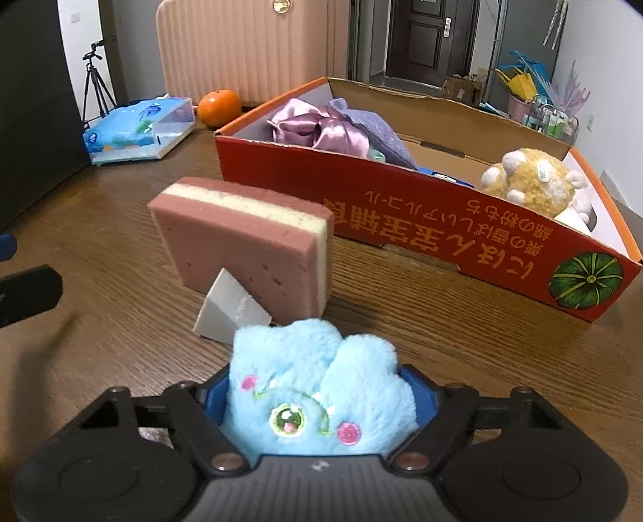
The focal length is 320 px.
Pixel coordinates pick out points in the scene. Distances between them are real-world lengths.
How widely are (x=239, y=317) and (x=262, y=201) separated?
0.06 meters

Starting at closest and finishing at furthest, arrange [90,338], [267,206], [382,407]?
[382,407] < [267,206] < [90,338]

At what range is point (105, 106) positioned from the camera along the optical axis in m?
1.81

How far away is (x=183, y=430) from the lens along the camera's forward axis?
62 millimetres

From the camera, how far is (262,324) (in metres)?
0.17

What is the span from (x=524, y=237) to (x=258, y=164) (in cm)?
18.1

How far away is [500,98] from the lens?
2.14 metres

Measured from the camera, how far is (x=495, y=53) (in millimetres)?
1915

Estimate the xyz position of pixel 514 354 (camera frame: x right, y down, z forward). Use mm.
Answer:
(121, 55, 165)

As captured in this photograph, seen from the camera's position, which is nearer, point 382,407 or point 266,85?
point 382,407

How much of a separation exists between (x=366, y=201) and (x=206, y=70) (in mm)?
407

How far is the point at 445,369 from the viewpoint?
0.16 m

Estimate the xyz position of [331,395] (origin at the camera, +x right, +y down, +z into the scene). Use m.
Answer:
(0.003, 0.047, 0.104)

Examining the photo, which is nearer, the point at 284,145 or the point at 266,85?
the point at 284,145

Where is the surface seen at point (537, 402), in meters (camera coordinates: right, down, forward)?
(0.064, 0.039, 0.069)

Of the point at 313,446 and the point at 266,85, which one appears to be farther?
the point at 266,85

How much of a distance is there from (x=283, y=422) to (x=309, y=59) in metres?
0.42

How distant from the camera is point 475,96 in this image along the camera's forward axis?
3.17 m

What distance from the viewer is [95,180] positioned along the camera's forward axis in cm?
32.8

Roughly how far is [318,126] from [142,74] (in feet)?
13.73

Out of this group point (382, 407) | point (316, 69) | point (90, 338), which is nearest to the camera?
point (382, 407)

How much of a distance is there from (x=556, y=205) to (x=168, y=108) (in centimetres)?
42.5

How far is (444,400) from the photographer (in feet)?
0.27
